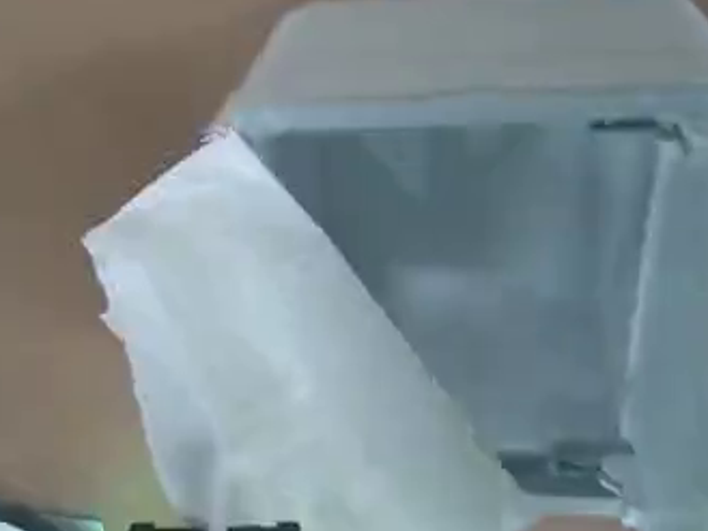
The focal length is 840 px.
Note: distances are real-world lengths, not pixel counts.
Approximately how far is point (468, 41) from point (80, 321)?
26.2cm

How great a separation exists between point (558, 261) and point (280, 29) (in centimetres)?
12.2

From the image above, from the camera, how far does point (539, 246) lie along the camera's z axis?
0.290m

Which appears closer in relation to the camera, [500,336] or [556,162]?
[556,162]

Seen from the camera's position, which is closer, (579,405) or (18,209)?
(579,405)

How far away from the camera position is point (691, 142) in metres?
0.204

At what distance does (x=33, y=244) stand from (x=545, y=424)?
252 millimetres

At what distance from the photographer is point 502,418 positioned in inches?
12.03

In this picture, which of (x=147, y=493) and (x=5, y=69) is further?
(x=147, y=493)

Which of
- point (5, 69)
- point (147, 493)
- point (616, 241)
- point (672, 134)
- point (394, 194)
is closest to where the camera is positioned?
point (672, 134)

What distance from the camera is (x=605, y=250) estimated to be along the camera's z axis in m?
0.279

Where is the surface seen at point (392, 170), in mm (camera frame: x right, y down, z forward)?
(13, -32, 292)

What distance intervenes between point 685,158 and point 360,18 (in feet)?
0.390

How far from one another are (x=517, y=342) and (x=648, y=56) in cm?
11.2

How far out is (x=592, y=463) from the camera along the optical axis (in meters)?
0.288

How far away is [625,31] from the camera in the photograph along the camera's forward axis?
24.6 centimetres

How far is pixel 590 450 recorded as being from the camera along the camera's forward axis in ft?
0.958

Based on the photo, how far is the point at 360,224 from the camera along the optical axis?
30.3 cm

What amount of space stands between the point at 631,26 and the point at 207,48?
162mm

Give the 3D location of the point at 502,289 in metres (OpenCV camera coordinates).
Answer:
(0.051, 0.009, 0.299)

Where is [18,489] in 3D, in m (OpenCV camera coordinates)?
(-0.212, 0.142, 0.502)

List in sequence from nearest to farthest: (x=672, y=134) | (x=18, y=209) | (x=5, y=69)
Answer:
(x=672, y=134) < (x=5, y=69) < (x=18, y=209)

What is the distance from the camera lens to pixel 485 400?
30.7 centimetres
